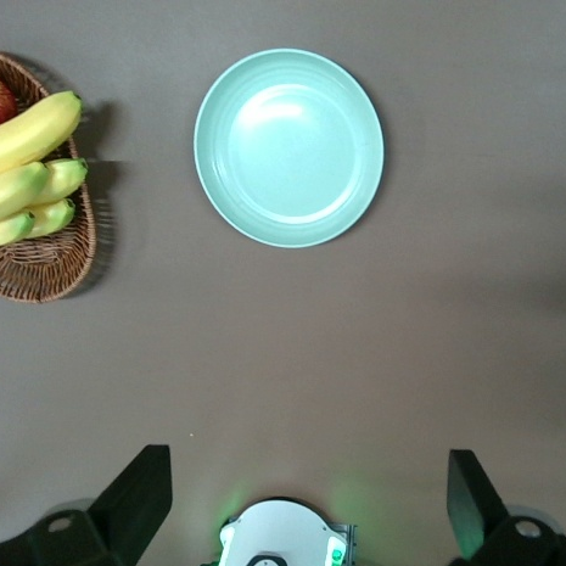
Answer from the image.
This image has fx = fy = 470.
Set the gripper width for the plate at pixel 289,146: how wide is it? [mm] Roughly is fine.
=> Around 198mm across.
